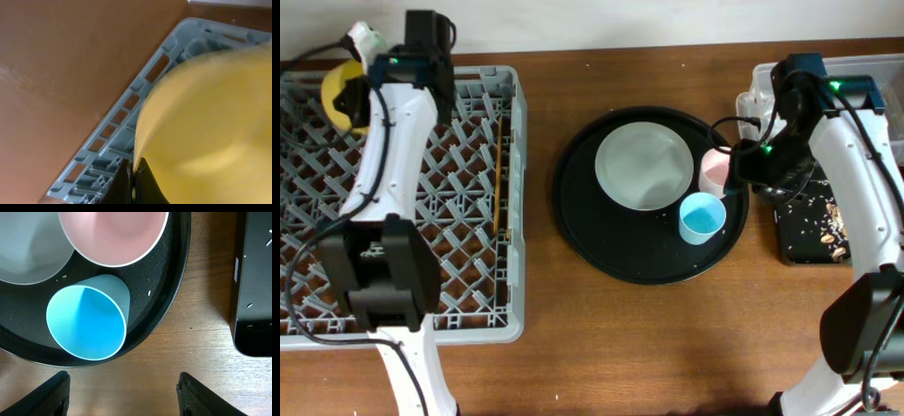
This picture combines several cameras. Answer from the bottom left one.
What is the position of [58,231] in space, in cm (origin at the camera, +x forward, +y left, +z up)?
(21.0, 9.2, 9.8)

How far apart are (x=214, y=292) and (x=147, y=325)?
9.1 cm

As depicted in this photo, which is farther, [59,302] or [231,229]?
[231,229]

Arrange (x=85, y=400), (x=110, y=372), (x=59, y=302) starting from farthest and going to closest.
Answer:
1. (x=85, y=400)
2. (x=110, y=372)
3. (x=59, y=302)

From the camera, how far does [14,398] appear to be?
37.4cm

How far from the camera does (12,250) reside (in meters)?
0.227

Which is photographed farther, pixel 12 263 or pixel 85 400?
pixel 85 400

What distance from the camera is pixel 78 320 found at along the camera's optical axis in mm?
209

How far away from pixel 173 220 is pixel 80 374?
0.900 ft

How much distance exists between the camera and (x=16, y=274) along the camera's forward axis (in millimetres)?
240

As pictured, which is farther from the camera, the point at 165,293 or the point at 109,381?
the point at 109,381

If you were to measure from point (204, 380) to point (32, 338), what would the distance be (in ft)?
0.926

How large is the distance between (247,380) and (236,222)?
0.712ft

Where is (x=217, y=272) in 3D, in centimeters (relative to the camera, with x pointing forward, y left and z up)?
(21.7, -9.3, 4.7)

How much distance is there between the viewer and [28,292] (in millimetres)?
254

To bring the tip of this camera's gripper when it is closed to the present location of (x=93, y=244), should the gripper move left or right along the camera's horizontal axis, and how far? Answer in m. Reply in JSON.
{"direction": "left", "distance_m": 0.028}

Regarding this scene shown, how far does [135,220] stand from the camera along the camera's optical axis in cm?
19.3

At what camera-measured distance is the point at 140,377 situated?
0.302 metres

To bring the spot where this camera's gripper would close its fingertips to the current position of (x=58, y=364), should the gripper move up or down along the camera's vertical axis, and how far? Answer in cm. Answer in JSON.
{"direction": "down", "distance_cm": 4.6}

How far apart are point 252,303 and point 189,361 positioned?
0.371 ft

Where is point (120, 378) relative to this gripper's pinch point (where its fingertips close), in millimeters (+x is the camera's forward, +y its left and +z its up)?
(214, 19, -75)

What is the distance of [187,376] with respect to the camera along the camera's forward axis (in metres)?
0.087

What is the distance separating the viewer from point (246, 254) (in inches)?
7.98

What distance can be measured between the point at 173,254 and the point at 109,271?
0.255 ft

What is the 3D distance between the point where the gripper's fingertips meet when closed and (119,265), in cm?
8.2

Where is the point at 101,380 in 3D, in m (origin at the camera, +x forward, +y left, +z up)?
(0.316, 0.060, -0.115)

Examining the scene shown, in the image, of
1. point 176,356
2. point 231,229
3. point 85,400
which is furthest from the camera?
point 85,400
